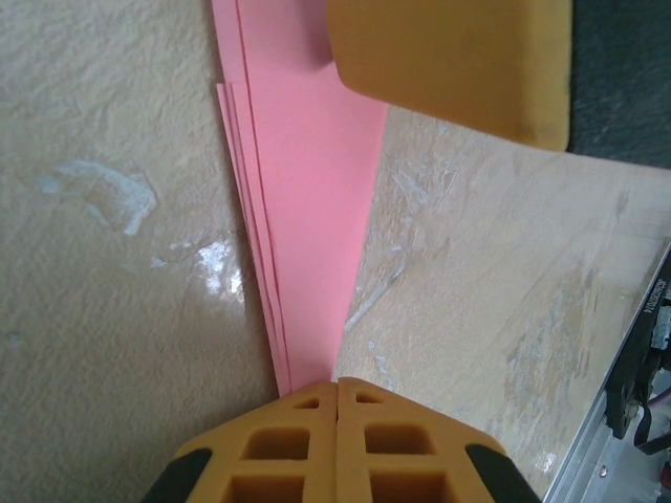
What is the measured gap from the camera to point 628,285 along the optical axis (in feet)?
0.95

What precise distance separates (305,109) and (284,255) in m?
0.03

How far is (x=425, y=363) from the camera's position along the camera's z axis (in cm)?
12.4

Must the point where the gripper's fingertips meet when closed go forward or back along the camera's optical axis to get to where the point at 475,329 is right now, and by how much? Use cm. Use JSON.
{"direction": "forward", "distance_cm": 4.8}

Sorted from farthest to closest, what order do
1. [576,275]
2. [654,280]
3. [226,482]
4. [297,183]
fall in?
1. [654,280]
2. [576,275]
3. [297,183]
4. [226,482]

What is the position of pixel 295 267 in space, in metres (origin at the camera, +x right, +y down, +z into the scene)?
(-0.007, 0.004, 0.081)

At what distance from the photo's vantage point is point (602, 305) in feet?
0.82

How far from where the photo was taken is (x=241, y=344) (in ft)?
0.26

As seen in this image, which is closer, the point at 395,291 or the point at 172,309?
the point at 172,309

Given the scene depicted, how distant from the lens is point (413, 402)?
78 mm

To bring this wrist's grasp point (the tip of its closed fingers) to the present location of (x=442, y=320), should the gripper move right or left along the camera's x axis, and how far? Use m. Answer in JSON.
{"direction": "right", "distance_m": 0.034}

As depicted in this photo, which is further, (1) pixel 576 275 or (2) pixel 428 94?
(1) pixel 576 275

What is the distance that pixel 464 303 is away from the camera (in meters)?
0.13

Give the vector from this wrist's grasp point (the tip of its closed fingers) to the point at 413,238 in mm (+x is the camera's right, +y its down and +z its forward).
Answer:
(21, -37, 16)

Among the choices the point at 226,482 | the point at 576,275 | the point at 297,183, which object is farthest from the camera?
the point at 576,275

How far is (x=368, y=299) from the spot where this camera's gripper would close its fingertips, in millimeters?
25

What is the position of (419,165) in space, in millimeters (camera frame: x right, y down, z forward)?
(23, -22, 106)

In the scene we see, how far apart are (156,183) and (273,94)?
26 millimetres

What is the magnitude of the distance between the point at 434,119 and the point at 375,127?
0.03 m

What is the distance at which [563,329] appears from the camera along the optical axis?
0.683 feet

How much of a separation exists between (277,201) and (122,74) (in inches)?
1.24

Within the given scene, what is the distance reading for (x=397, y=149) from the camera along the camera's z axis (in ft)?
0.33

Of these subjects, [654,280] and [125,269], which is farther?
[654,280]

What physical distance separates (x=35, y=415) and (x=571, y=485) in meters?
0.33

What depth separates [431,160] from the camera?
0.356ft

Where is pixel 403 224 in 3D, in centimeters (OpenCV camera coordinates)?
(1.8, -0.6, 10.5)

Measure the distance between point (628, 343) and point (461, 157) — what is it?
0.968 feet
